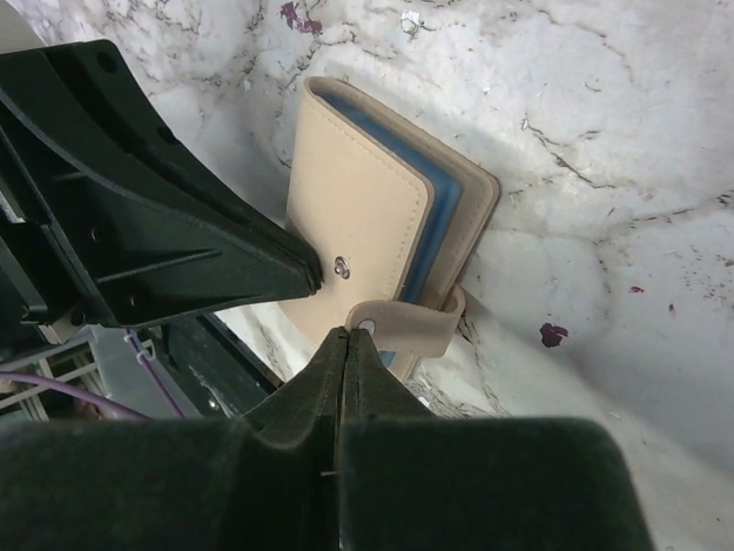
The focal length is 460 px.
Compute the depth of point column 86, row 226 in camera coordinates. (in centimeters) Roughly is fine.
Around 17 cm.
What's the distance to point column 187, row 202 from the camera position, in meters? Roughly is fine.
Around 0.16 m.
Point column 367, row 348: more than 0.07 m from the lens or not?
Yes.
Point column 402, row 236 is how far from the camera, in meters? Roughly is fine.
Around 0.14 m.
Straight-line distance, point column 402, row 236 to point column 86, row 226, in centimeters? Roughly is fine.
Around 12 cm.
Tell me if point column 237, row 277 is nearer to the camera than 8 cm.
No.
